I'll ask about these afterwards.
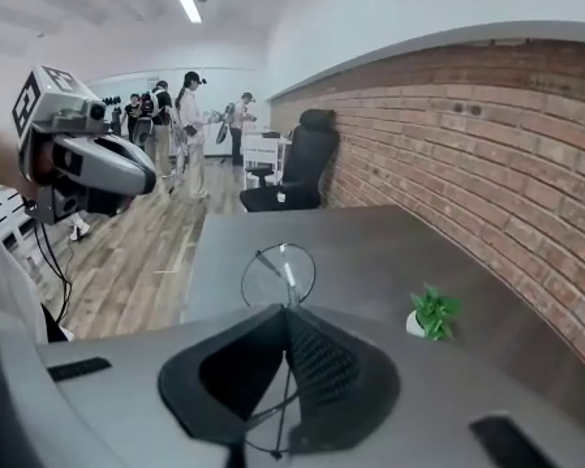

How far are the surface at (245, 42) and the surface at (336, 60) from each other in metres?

~3.93 m

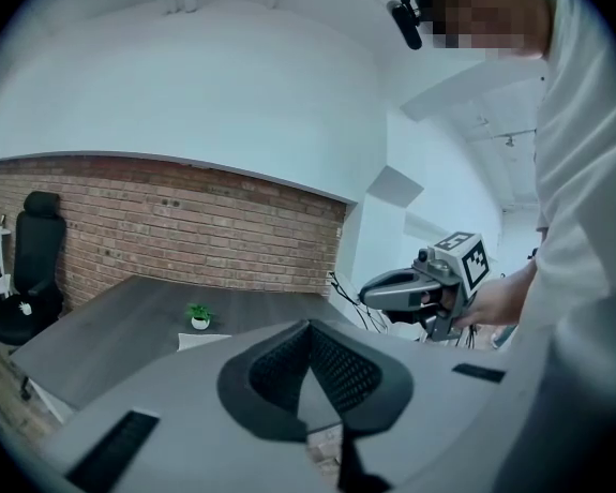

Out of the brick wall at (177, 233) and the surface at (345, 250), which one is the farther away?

It's the surface at (345, 250).

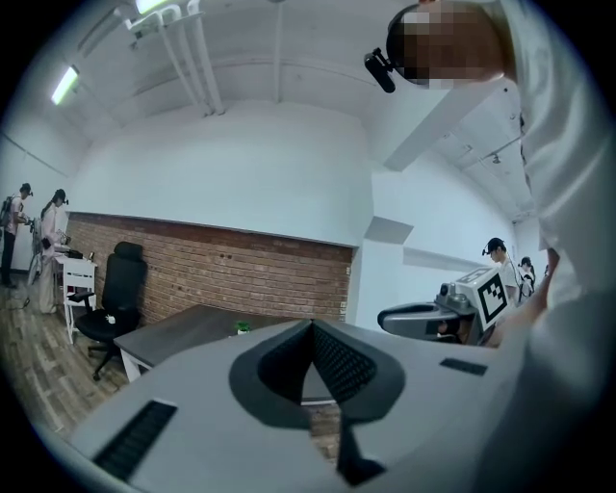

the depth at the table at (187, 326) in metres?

Around 0.63 m.

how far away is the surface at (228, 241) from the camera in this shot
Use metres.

Estimated at 1.18 m.

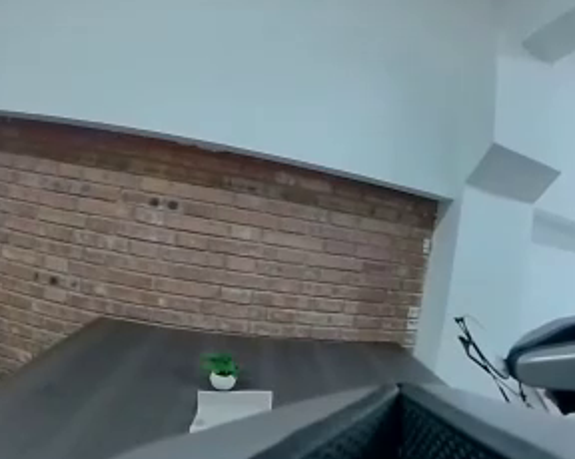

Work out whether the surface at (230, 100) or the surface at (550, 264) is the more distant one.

The surface at (550, 264) is farther.

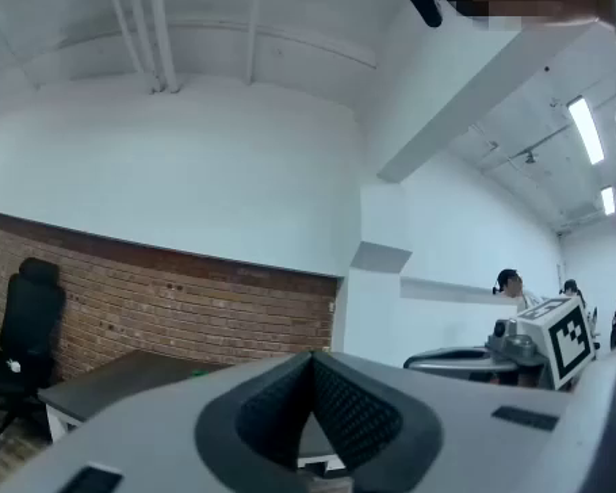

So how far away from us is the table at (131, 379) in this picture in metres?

Somewhere near 0.63 m.

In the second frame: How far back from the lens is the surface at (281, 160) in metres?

Somewhere near 0.80 m.

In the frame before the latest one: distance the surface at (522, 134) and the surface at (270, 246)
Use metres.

Estimated: 1.08 m.

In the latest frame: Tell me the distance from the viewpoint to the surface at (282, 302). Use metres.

The surface at (282, 302) sits about 1.35 m away.

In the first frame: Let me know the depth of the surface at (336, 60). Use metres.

About 0.93 m.

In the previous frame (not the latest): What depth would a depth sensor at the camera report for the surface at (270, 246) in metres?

Close to 1.20 m.

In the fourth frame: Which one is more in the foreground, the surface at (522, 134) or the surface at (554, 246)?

the surface at (522, 134)

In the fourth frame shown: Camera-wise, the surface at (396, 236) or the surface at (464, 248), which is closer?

The surface at (464, 248), by the look of it.

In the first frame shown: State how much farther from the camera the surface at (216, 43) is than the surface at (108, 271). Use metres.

1.69 m behind.

